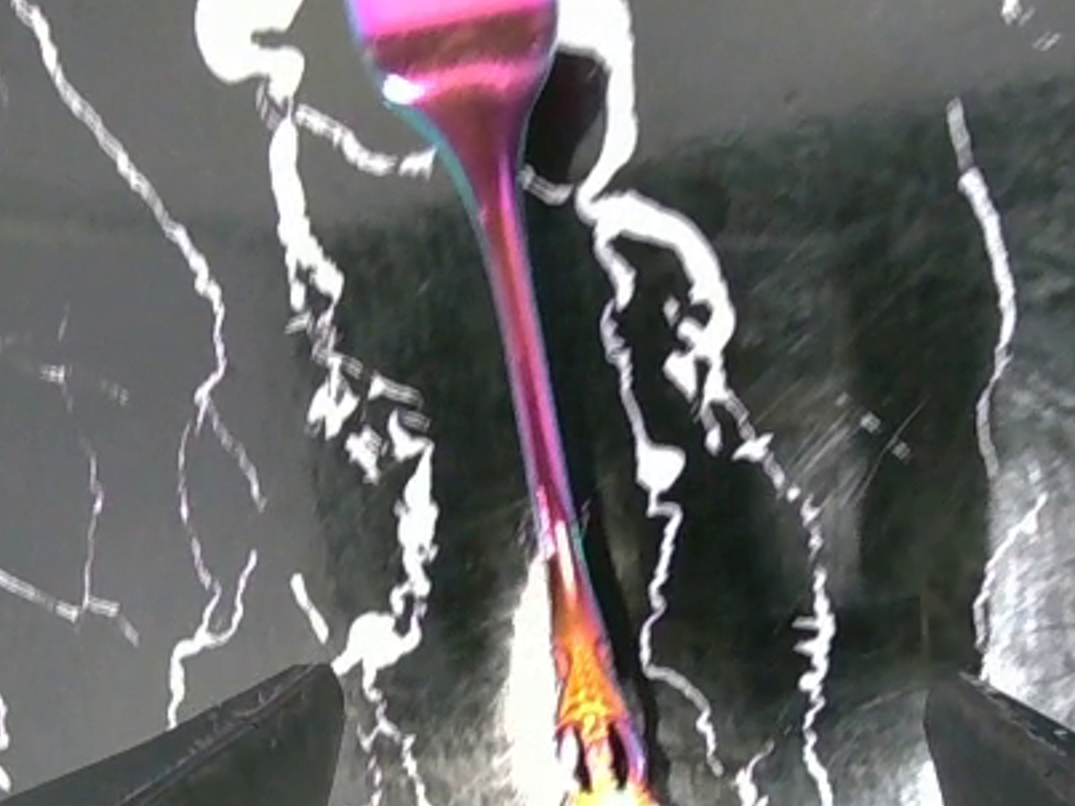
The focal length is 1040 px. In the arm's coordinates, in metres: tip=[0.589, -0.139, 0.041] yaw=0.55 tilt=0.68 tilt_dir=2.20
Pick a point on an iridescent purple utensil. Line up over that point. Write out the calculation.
Iridescent purple utensil: at (449, 9)
Spot straight below the gripper: (644, 651)
Gap right in the picture ~ -0.025 m
Gap up in the picture ~ 0.090 m
Picture right, in the arm's axes = (cos(yaw), sin(yaw)) = (cos(0.55), sin(0.55)) = (0.853, 0.523)
Picture up, in the arm's axes = (-sin(yaw), cos(yaw)) = (-0.523, 0.853)
Move = gap right * picture right + gap up * picture up = -0.025 * (0.853, 0.523) + 0.090 * (-0.523, 0.853) = (-0.068, 0.064) m
New position = tip + move = (0.589, -0.139) + (-0.068, 0.064) = (0.521, -0.075) m
Distance to move = sqrt((-0.068)**2 + 0.064**2) = 0.093 m
Lined up before moving (within 0.02 m)? 0.093 >= 0.02, so no
